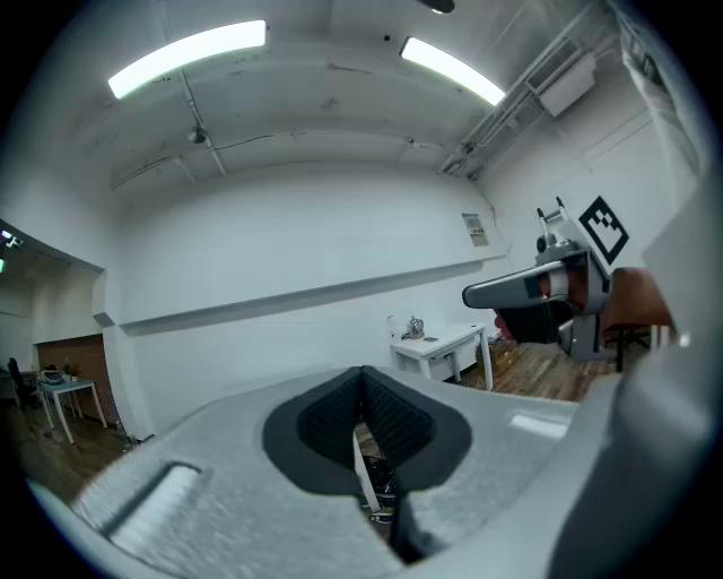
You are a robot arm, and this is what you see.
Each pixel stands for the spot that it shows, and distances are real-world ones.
The distance from the spot at pixel (417, 307) to the spot at pixel (459, 216) is 1.6 m.
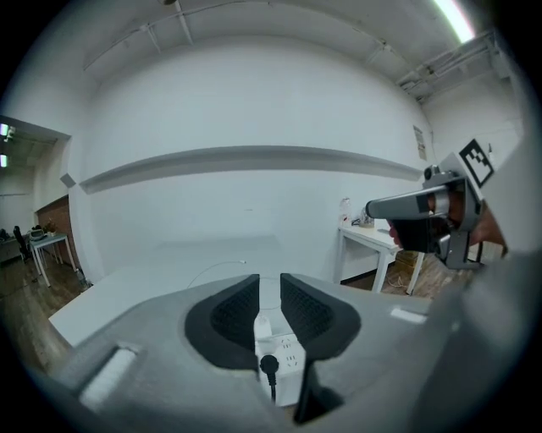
The distance from the spot at pixel (277, 271) to the spot at pixel (213, 216) is 0.8 m.
